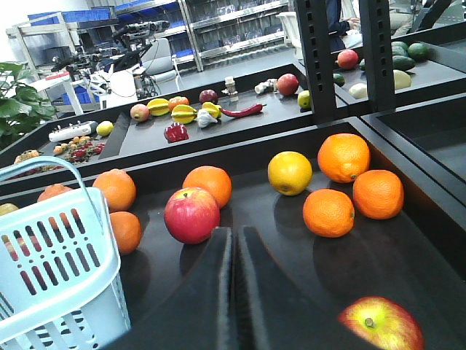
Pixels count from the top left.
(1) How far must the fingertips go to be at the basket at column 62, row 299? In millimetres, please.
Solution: 267 millimeters
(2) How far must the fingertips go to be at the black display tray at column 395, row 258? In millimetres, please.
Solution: 434 millimeters
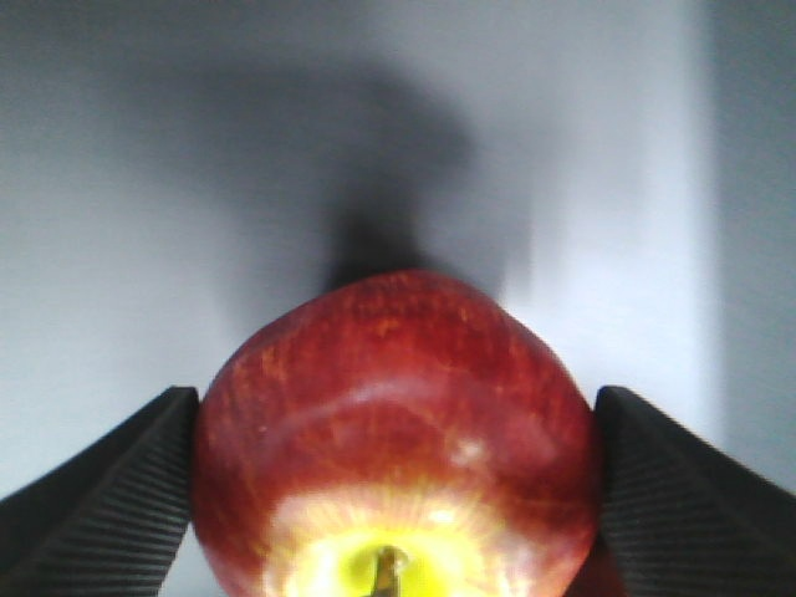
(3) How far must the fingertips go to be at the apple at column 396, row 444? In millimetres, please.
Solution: 28 millimeters
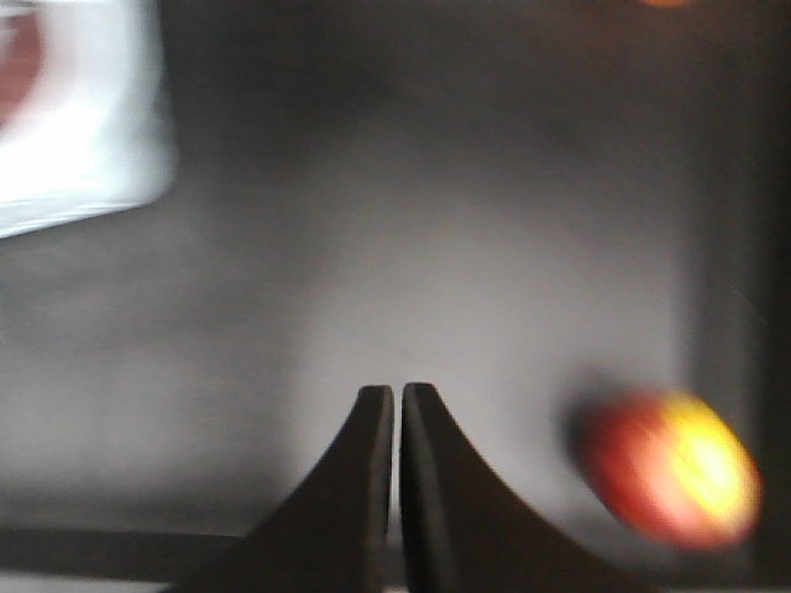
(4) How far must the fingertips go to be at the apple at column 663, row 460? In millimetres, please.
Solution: 229 millimeters
